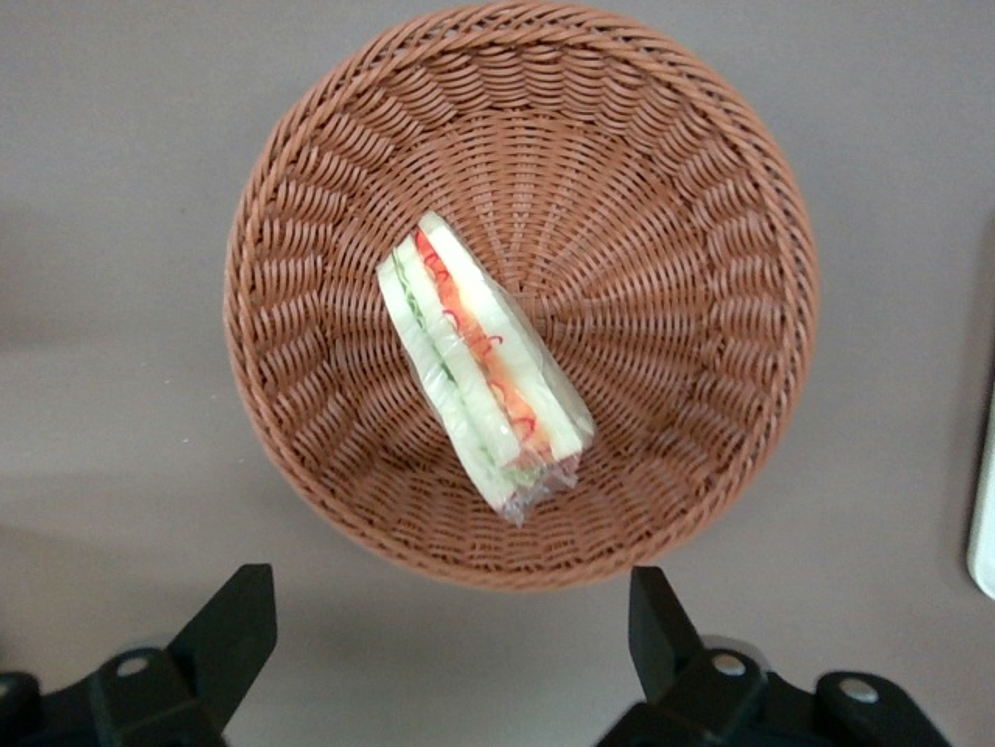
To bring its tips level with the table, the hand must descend 203 mm.
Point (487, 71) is 32 mm above the table.
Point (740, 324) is 26 mm above the table.
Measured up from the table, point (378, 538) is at 51 mm.
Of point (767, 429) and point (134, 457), point (134, 457) is lower.
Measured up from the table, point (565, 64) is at 38 mm.
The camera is 346 mm above the table.
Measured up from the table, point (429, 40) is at 52 mm.
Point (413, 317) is 59 mm above the table.
